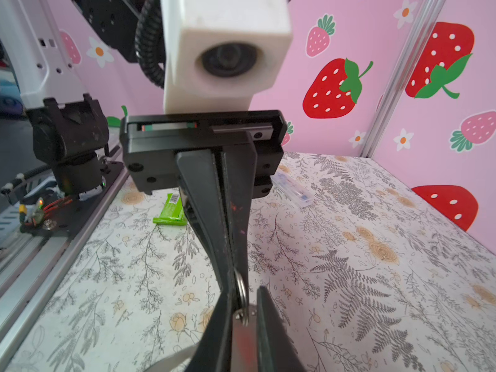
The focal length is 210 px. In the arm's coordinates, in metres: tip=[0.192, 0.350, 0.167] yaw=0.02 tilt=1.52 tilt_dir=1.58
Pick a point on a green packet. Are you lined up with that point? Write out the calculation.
Green packet: pixel (172, 216)
Spot straight below the gripper: below the image
Gap right in the image ≈ -0.092 m
Gap up in the image ≈ 0.215 m
Image right, in the arm's axes = (cos(yaw), sin(yaw)) = (cos(0.02), sin(0.02)) = (1.000, 0.020)
Image up, in the arm's axes = (-sin(yaw), cos(yaw)) = (-0.020, 1.000)
Move = gap right × image right + gap up × image up = -0.092 × (1.000, 0.020) + 0.215 × (-0.020, 1.000) = (-0.096, 0.213) m
Goal = tip + move = (0.192, 0.350) + (-0.096, 0.213) = (0.096, 0.563) m
Length of the move = √((-0.096)² + 0.213²) = 0.234 m
Lined up (within 0.02 m)? 0.234 ≥ 0.02, so no
